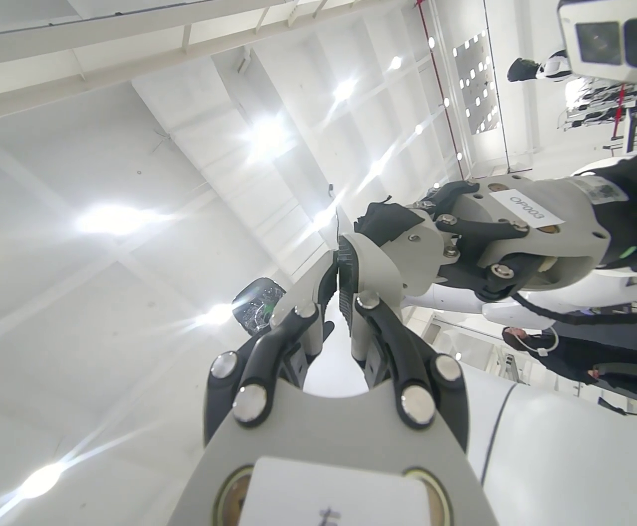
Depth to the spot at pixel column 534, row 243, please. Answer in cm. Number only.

12.7

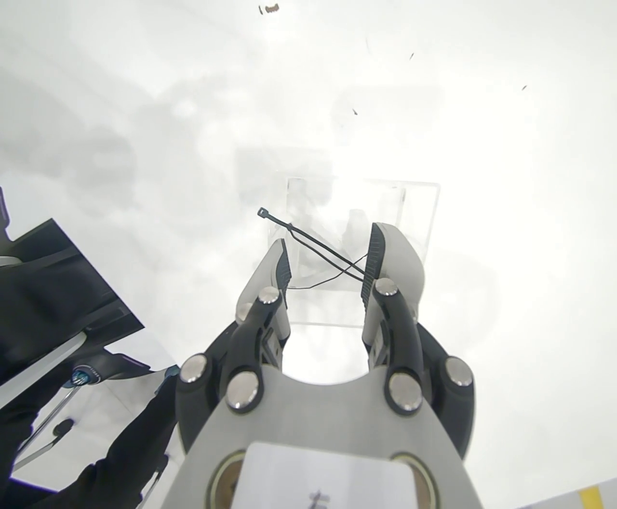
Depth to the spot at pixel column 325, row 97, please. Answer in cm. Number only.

14.1

